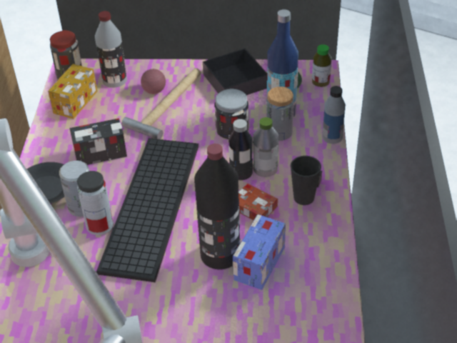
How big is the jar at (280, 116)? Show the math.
True span ≈ 13.5 cm
Endpoints: (280, 86), (280, 140)
Span in the image = 140 − 86 = 54 px
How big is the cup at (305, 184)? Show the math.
True span ≈ 11.2 cm
Endpoints: (305, 156), (305, 204)
Span in the image = 204 − 156 = 48 px
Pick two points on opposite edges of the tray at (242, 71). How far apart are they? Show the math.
True span ≈ 14.6 cm
Endpoints: (210, 82), (261, 66)
Span in the image = √((261 − 210)² + (82 − 66)²) = 53 px
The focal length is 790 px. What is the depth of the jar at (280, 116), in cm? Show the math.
Depth = focal length × true span / span in the image = 790 × 13.5 / 54 = 197.5 cm
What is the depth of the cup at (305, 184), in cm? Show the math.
Depth = focal length × true span / span in the image = 790 × 11.2 / 48 = 184.3 cm
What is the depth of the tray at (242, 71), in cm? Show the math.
Depth = focal length × true span / span in the image = 790 × 14.6 / 53 = 217.6 cm
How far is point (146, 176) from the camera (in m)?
1.884
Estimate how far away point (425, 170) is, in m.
1.385
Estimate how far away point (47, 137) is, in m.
2.020
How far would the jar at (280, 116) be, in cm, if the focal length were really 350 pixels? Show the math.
Depth = focal length × true span / span in the image = 350 × 13.5 / 54 = 87.5 cm
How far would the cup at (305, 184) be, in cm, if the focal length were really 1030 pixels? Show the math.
Depth = focal length × true span / span in the image = 1030 × 11.2 / 48 = 240.3 cm
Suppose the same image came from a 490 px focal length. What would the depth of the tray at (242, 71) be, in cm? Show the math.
Depth = focal length × true span / span in the image = 490 × 14.6 / 53 = 135.0 cm
